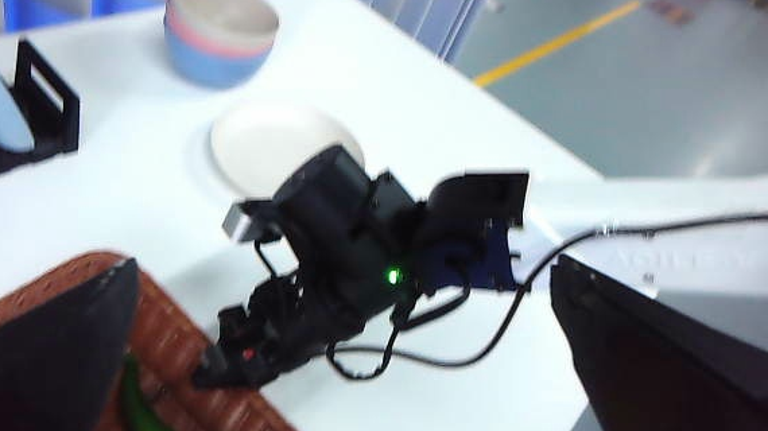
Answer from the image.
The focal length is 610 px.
**How far in the gripper's pointing direction does the basket at pixel column 233, row 423 lie beyond the fingertips?
1. 42.9 centimeters
2. 25.4 centimeters**
2. 25.4 centimeters

**Is the basket at pixel column 233, row 423 rightward of where the gripper currently is?
1. Yes
2. No**
2. No

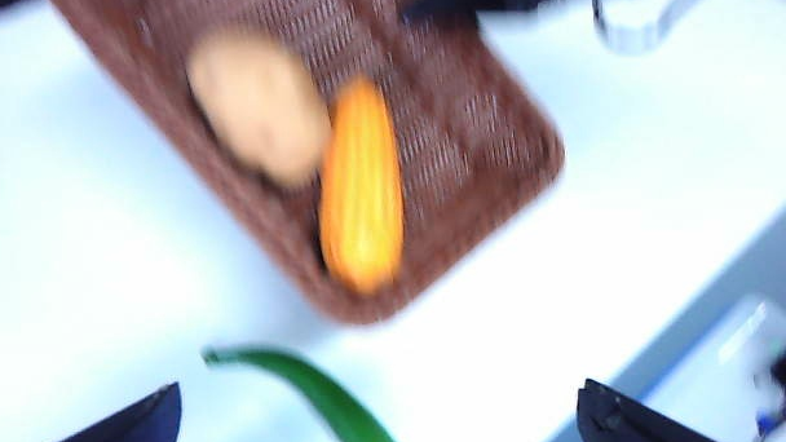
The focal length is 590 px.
**How far in the gripper's pointing direction does the potato at pixel column 256, row 93 lie beyond the fingertips?
1. 43.8 centimeters
2. 21.9 centimeters**
2. 21.9 centimeters

**Is the potato at pixel column 256, row 93 rightward of where the gripper currently is?
1. Yes
2. No**
2. No

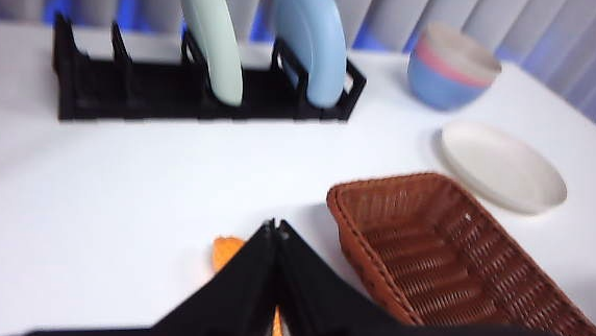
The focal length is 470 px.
**How far in the gripper's pointing direction does the basket at pixel column 430, row 255 lie beyond the fingertips?
1. 32.0 centimeters
2. 63.6 centimeters**
1. 32.0 centimeters

**Is the basket at pixel column 430, row 255 rightward of where the gripper currently is?
1. No
2. Yes**
2. Yes

